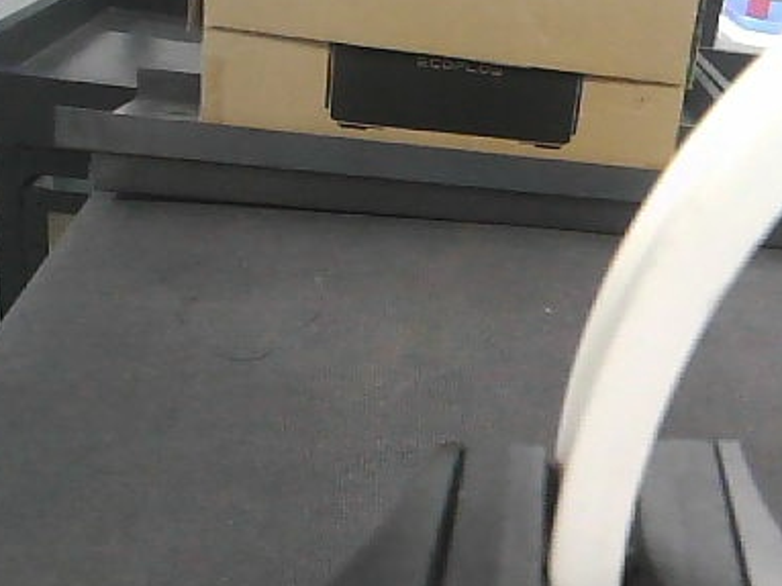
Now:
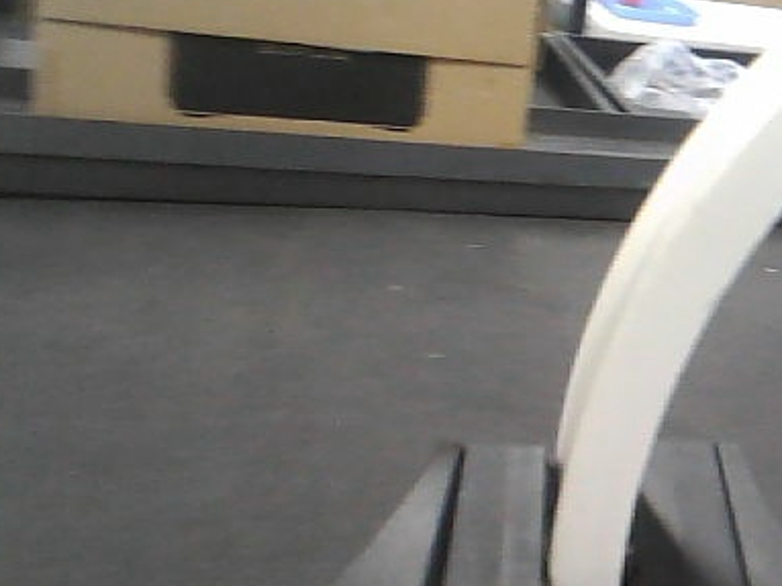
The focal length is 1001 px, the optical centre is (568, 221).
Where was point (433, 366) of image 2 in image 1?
hidden
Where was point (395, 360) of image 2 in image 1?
[551, 387]
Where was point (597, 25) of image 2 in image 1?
[726, 38]
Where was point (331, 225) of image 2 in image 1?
[479, 241]
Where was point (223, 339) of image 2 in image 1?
[381, 357]
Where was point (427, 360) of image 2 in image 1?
hidden
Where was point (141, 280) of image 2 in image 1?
[300, 291]
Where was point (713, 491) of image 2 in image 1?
on the gripper
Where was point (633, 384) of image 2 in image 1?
moved
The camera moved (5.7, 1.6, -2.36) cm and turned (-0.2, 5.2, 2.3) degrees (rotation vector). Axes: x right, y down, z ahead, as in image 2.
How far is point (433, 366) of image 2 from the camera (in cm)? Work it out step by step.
Match in image 1: hidden, so can't triangulate
Depth ≈ 77.0 cm
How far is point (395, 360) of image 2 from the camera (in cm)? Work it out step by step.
Match in image 1: (551, 387)
Lens distortion: small
With the camera's turn undone = (551, 387) rotated by (0.2, -5.2, -2.3) degrees = (466, 387)
Shift in x = 466 - 395 = 71 px
Pixels from centre = 466 - 568 = -102 px
Depth = (focal length × move right - pixels from centre × move ahead) / shift = (1001 × 5.7 - (-102) × (-2.36)) / 71 = (5705.7 - 240.72) / 71 = 5464.98 / 71 = 77.0 cm
